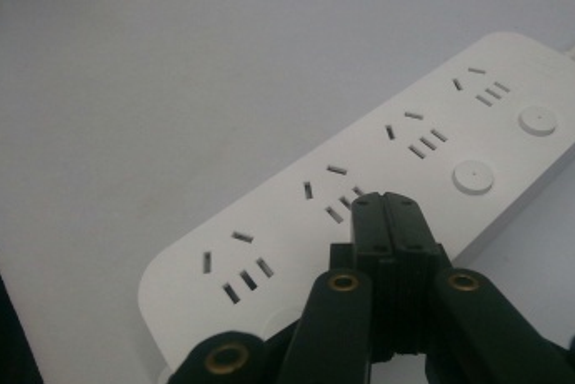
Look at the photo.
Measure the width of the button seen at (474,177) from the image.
1.5 centimetres
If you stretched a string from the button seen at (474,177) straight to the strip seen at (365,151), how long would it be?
4.2 centimetres
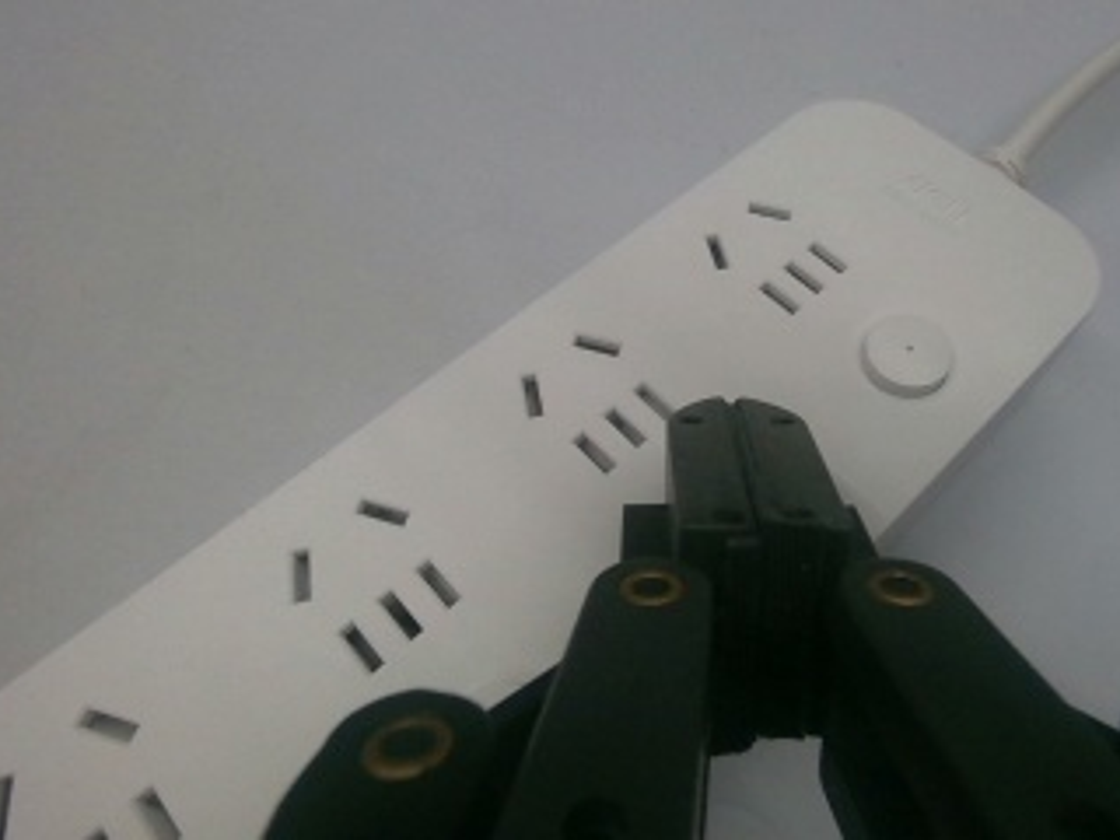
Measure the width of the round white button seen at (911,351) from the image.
1.5 centimetres
